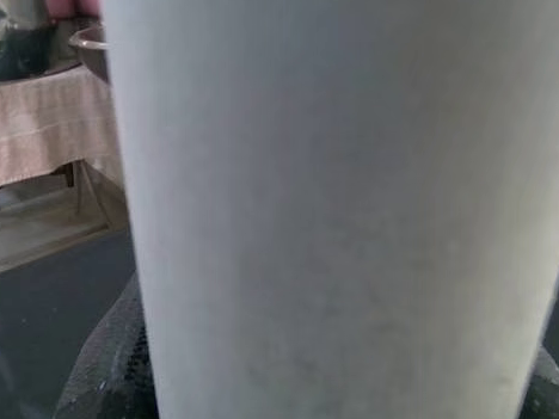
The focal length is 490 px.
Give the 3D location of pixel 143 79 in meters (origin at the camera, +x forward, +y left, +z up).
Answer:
(0.044, 0.013, 0.012)

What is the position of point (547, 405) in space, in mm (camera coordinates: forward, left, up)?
(67, -35, -25)

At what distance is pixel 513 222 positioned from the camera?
0.049 m

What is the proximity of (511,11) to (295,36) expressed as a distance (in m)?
0.017

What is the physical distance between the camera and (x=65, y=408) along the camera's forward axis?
5.9 centimetres

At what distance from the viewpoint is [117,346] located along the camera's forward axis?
65 mm

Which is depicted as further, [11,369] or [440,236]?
[11,369]

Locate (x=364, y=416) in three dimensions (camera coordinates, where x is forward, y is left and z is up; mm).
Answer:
(59, -10, -24)

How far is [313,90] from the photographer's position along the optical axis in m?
0.039

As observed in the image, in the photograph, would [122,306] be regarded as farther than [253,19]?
Yes

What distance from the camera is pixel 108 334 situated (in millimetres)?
67

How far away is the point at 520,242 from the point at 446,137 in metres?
0.016

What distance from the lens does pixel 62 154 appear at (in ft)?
3.142

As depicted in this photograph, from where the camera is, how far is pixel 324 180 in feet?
0.141

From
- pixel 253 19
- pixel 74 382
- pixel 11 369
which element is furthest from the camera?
pixel 11 369

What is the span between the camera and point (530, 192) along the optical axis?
0.048 metres

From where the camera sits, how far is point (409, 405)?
0.058 meters

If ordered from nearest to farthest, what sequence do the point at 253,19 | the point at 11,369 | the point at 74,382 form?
the point at 253,19, the point at 74,382, the point at 11,369

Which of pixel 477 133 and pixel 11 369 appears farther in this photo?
pixel 11 369

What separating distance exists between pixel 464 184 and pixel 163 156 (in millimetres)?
28

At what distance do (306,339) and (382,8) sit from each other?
0.034 metres

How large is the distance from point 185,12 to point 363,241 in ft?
0.085
